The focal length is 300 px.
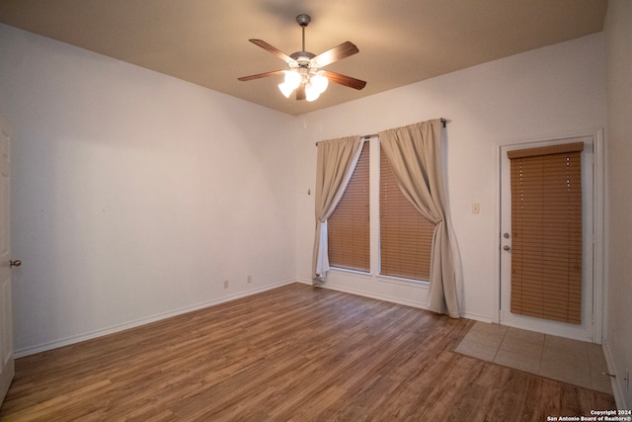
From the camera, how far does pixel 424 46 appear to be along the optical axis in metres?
3.23

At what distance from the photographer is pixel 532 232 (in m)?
3.39

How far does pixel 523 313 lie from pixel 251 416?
10.4 feet

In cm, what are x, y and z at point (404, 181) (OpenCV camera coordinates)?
(125, -42, 424)

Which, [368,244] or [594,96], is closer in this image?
[594,96]

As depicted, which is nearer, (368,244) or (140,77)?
(140,77)

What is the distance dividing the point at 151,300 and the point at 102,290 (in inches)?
22.6

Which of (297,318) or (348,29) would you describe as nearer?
(348,29)

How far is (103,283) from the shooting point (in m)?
3.38

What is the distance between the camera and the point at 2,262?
2264 mm

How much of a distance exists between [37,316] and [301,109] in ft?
14.6

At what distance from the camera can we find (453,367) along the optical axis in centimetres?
269

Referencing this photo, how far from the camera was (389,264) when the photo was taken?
15.0 feet

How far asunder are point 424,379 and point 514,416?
64 centimetres

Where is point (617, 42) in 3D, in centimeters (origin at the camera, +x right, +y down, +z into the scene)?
(223, -124, 222)

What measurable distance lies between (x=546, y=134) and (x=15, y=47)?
5.45m

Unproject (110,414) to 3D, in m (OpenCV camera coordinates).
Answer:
(-1.44, 1.42, 2.10)

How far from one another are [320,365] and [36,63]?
4.02m

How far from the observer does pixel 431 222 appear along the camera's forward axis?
4098mm

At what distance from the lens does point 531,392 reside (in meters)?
2.31

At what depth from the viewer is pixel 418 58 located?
3.50 meters

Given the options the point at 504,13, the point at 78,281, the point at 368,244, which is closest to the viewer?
the point at 504,13

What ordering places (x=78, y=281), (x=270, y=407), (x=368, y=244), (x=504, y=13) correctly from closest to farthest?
(x=270, y=407)
(x=504, y=13)
(x=78, y=281)
(x=368, y=244)
